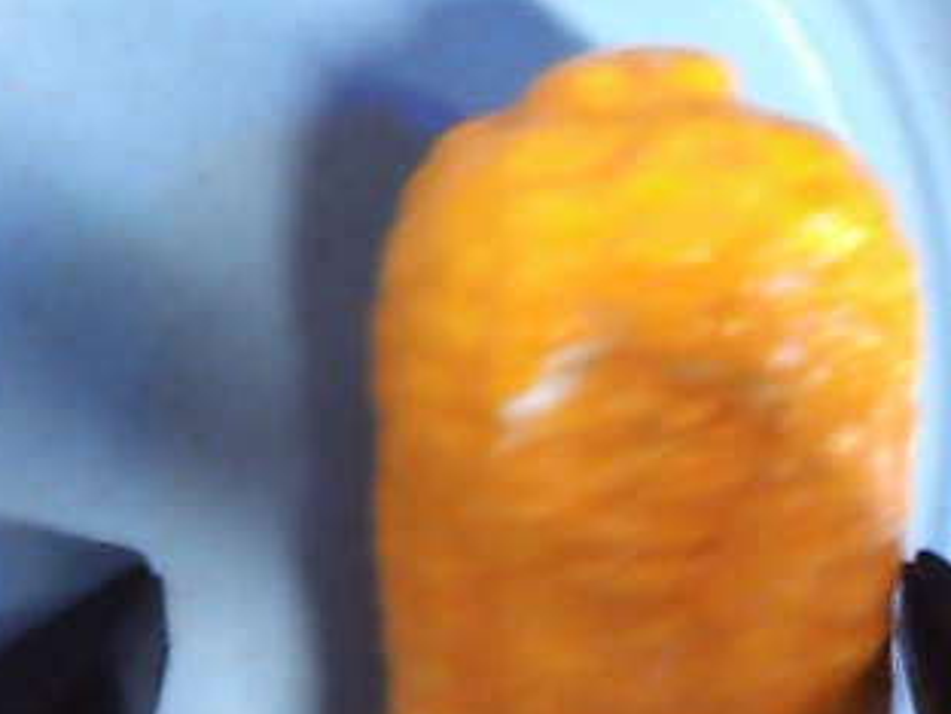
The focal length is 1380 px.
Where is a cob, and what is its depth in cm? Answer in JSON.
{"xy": [644, 508], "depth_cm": 10.8}
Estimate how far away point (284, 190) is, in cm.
13.7
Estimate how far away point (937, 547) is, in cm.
18.7
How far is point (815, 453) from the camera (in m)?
0.111
